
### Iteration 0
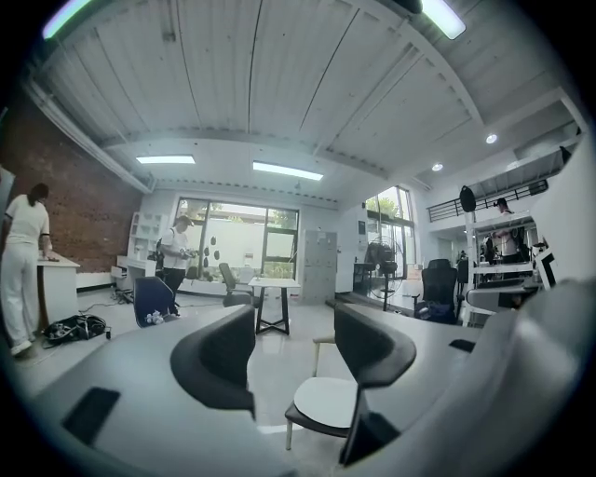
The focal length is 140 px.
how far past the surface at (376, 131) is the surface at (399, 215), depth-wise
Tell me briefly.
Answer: The surface at (399, 215) is 462 centimeters farther back.
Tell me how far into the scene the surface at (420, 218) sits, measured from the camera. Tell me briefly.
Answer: Depth: 649 centimeters.
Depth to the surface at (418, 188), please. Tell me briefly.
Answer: 684 centimeters from the camera.

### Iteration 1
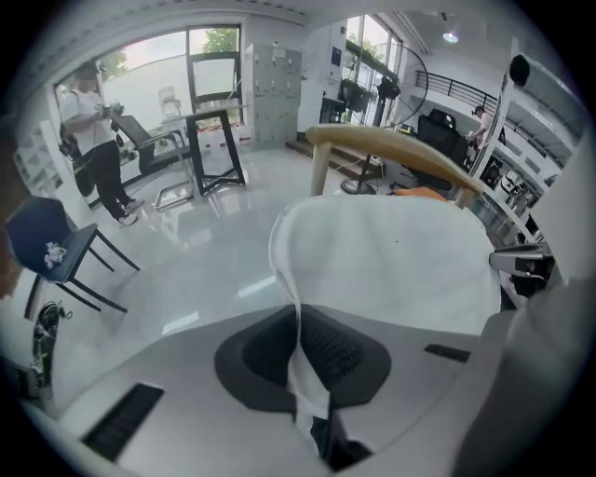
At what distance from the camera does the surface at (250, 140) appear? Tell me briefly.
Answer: Roughly 251 centimeters.
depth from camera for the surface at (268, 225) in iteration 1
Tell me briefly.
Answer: About 112 centimeters.
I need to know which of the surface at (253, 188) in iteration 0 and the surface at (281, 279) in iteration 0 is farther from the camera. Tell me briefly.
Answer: The more distant is the surface at (253, 188) in iteration 0.
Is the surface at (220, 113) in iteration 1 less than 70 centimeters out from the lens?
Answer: No
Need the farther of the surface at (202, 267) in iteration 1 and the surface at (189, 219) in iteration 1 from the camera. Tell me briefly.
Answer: The surface at (189, 219) in iteration 1 is farther.
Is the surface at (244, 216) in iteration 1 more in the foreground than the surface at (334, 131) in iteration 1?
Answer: No
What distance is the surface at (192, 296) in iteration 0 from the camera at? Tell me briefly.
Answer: 315 centimeters, roughly.
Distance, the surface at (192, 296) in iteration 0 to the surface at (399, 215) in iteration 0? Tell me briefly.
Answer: About 912 centimeters apart.
